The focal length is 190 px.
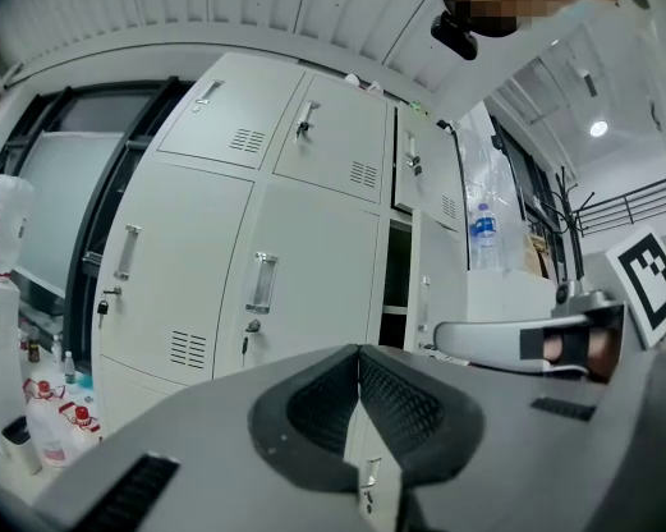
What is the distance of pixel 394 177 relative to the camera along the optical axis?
47.3 centimetres

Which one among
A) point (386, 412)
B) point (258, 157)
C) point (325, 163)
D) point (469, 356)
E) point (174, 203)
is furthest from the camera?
point (325, 163)

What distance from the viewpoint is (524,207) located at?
2020mm

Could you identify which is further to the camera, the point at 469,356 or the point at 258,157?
the point at 258,157

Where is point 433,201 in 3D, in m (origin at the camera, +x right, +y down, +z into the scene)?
(0.283, -0.181, 0.481)

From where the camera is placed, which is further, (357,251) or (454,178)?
(454,178)

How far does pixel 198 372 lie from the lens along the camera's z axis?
0.300 meters

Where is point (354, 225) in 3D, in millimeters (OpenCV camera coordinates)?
(48, -90, 421)

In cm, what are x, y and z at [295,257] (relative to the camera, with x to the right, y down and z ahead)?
(-7.3, -1.6, 37.8)

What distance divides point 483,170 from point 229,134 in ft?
2.947

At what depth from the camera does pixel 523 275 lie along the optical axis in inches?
15.72

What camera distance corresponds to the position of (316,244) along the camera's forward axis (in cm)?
39.3

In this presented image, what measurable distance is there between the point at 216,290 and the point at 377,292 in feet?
1.053

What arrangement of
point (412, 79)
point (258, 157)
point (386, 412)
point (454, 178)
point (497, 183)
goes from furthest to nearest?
point (412, 79) > point (497, 183) > point (454, 178) > point (258, 157) > point (386, 412)

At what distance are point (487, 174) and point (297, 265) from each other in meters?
0.832

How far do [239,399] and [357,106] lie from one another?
0.680m

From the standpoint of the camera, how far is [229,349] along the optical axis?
0.323m

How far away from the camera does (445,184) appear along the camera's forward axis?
515mm

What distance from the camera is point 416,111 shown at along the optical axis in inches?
20.83

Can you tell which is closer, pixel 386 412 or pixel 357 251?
pixel 386 412

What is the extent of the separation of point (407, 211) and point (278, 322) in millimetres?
401

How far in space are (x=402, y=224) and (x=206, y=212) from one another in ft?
1.454

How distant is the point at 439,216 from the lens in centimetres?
48.1
